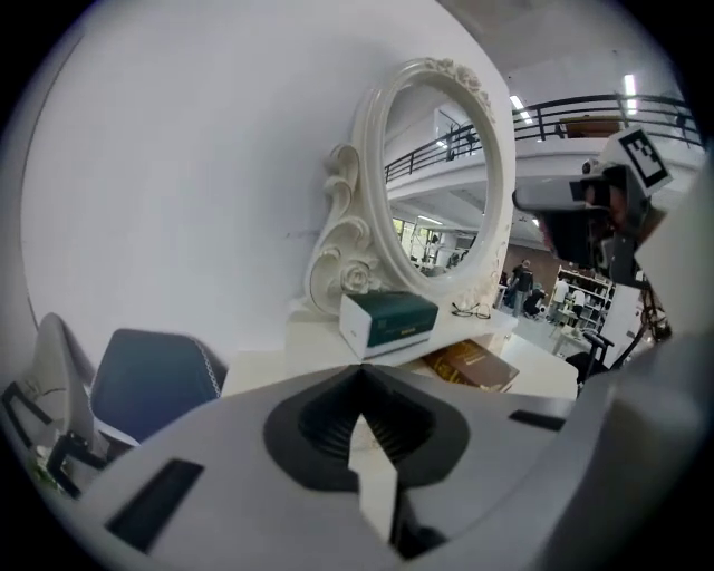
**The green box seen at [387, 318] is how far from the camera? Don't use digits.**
Nine inches.

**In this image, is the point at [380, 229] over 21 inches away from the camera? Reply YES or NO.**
NO.

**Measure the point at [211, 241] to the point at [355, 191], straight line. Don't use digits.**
Eleven inches.

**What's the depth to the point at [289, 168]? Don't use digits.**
Ten inches.

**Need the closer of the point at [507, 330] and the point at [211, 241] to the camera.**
The point at [211, 241].

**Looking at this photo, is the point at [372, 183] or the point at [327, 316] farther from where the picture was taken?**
The point at [327, 316].

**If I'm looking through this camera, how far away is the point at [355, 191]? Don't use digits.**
Eleven inches.

